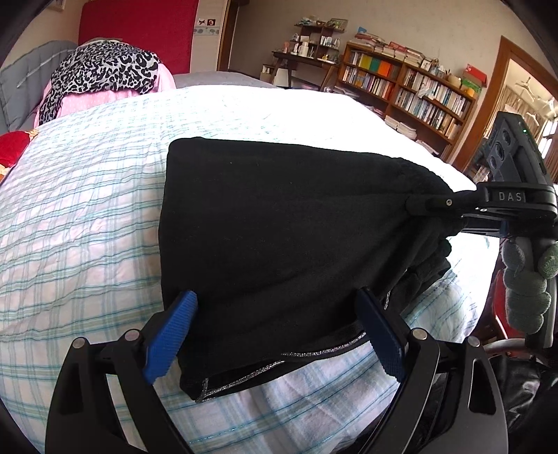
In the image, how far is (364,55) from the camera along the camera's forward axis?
173.7 centimetres

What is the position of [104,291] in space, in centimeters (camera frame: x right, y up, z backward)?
(-14.1, -5.0, -13.0)

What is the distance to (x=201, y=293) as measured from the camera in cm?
10.7

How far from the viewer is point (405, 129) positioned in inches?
67.81

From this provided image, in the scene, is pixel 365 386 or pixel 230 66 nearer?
pixel 365 386

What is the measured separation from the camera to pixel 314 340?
100mm

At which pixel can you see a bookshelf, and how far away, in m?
(404, 83), 1.526 m

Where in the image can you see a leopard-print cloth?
[104, 66]

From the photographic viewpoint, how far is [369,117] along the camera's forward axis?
69.4 cm

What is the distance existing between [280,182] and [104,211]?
0.207 metres

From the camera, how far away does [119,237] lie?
17.4 centimetres

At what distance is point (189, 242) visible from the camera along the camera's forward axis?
0.124 metres

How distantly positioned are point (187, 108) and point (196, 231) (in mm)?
483

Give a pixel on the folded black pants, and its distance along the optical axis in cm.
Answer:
[279, 227], 13.1 cm

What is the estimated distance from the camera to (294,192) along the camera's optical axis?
0.154m

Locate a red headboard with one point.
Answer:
[139,35]

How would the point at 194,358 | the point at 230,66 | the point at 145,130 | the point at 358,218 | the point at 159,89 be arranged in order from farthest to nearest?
the point at 230,66 > the point at 159,89 > the point at 145,130 > the point at 358,218 > the point at 194,358

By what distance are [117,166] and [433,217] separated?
0.394 metres

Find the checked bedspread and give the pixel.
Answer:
[87, 227]

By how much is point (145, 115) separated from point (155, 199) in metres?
0.359

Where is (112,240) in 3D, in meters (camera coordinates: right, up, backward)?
(-0.165, -0.009, -0.170)
